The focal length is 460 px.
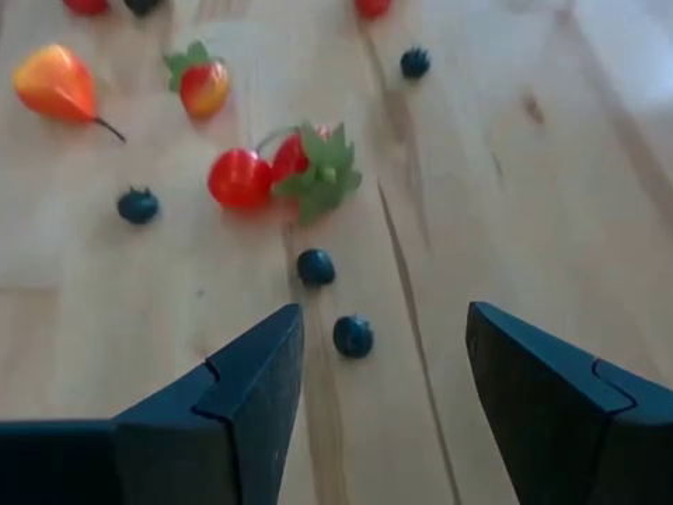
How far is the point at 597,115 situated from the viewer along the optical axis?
21.5 centimetres

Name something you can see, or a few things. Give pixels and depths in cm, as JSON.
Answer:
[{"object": "blueberry", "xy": [354, 337], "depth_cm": 16.2}, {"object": "cherry", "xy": [240, 178], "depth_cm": 17.9}, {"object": "strawberry", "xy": [314, 159], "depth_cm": 16.8}]

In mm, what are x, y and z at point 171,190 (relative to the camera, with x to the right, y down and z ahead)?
(-70, -27, 196)

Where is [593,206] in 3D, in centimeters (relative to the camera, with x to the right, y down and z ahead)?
(11.1, -2.0, 19.3)

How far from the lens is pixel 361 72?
0.226m

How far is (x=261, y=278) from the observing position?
7.02 inches

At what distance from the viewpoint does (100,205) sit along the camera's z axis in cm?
19.2

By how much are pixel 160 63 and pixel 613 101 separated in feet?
0.740

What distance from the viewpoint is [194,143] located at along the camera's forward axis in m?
0.207

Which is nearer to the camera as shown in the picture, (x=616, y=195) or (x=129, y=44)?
(x=616, y=195)

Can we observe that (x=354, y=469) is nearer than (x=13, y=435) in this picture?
No

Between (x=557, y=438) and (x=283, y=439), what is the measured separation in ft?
0.155

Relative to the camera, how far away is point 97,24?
0.789 feet

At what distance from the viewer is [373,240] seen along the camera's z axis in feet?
0.609

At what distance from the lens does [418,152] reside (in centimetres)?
20.5

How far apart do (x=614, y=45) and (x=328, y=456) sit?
24.9 cm

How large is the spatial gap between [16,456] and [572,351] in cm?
7.9

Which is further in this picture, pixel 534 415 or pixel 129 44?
pixel 129 44
